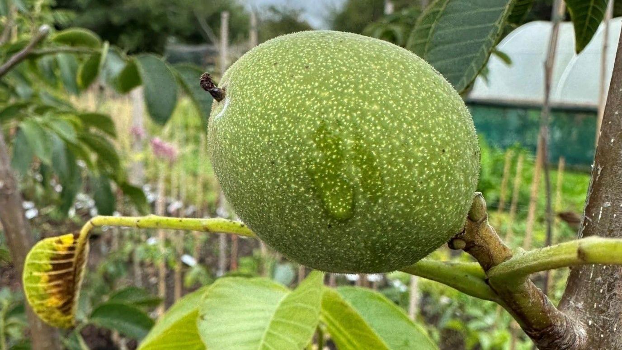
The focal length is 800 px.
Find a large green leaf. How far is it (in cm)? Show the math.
Location: (261, 314)
Opposite edges: (198, 320), (319, 308)
Span in pixels = √((319 - 198)² + (320 - 308)²) = 122 px
Actual span ≈ 2.4 cm
Depth = focal length × actual span / span in pixels = 800 × 2.4 / 122 = 15.7 cm
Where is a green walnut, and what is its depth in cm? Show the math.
Location: (342, 150)
Opposite edges: (204, 87), (468, 206)
Span in pixels = √((468 - 204)² + (206 - 87)²) = 290 px
Actual span ≈ 4.9 cm
Depth = focal length × actual span / span in pixels = 800 × 4.9 / 290 = 13.5 cm
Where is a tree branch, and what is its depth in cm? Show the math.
Location: (516, 288)
Opposite edges: (466, 219), (568, 349)
Span in pixels = √((568 - 466)² + (349 - 219)²) = 165 px
Actual span ≈ 2.9 cm
Depth = focal length × actual span / span in pixels = 800 × 2.9 / 165 = 14.1 cm
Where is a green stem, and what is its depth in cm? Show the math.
Location: (171, 224)
Opposite edges: (82, 226), (254, 234)
Span in pixels = √((254 - 82)² + (234 - 226)²) = 172 px
Actual span ≈ 3.3 cm
Depth = focal length × actual span / span in pixels = 800 × 3.3 / 172 = 15.3 cm
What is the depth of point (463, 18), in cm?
16.4
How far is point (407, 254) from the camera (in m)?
0.140
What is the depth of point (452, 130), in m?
0.138
